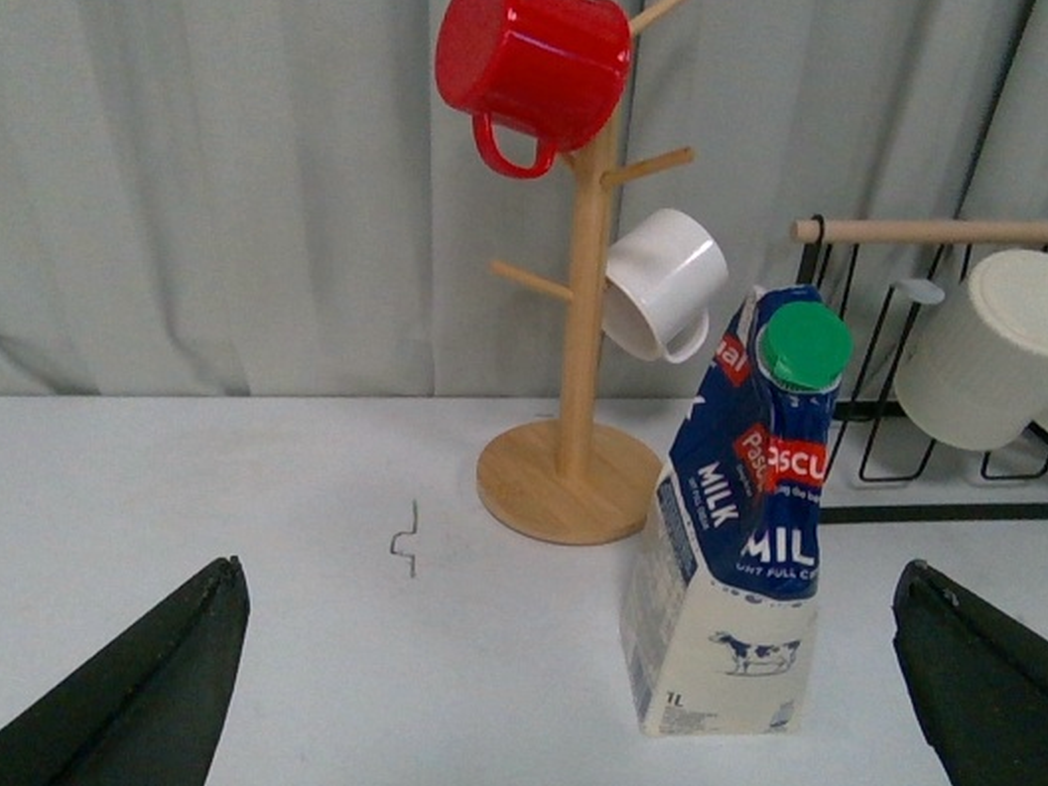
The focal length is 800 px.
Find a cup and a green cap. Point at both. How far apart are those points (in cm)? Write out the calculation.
Cup: at (667, 266), depth ≈ 44.7 cm
Green cap: at (804, 346), depth ≈ 26.6 cm
Gap across the image ≈ 5.7 cm
Depth gap = 44.7 − 26.6 = 18.1 cm
Total distance = √(gap across the image² + depth gap²) = √(5.7² + 18.1²) = 19.0 cm
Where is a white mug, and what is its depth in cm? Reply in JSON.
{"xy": [1011, 338], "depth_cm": 40.1}
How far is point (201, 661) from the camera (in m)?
0.086
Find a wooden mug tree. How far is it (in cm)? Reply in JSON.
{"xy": [570, 481], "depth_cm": 50.8}
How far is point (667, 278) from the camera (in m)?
0.446
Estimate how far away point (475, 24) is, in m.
0.343
